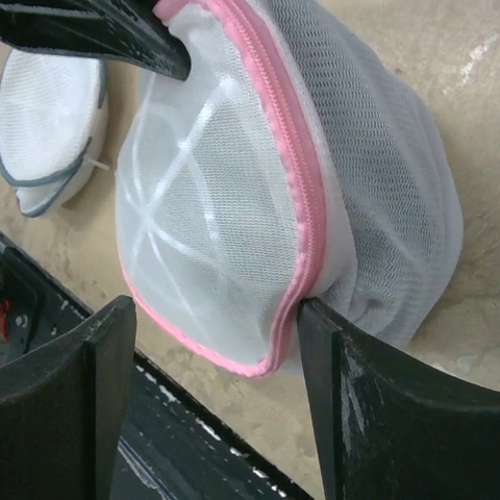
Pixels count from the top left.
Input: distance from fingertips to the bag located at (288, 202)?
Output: 1.7 inches
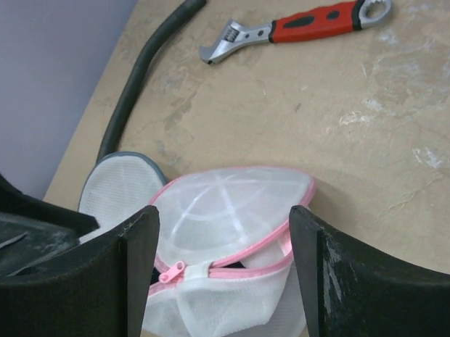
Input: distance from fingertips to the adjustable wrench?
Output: 11.0 inches
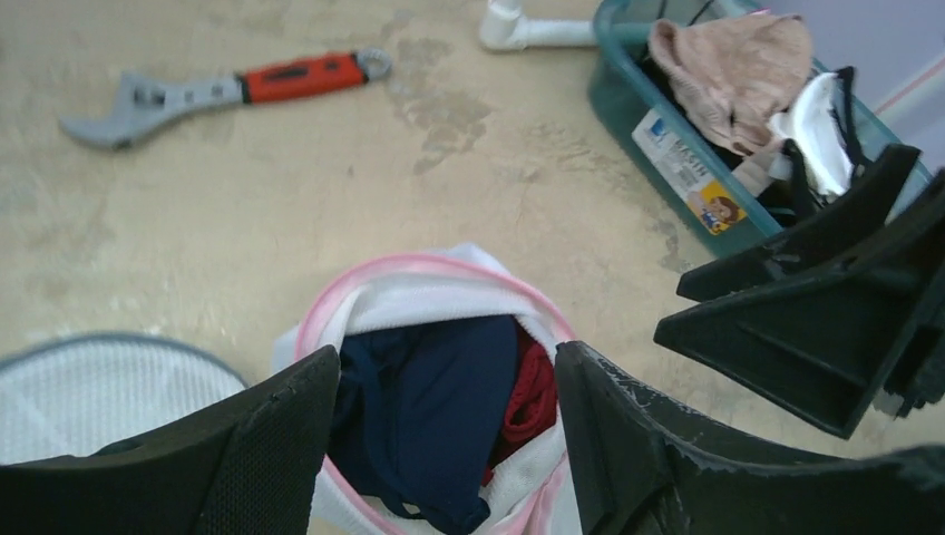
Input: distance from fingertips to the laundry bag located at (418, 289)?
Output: 5.1 inches
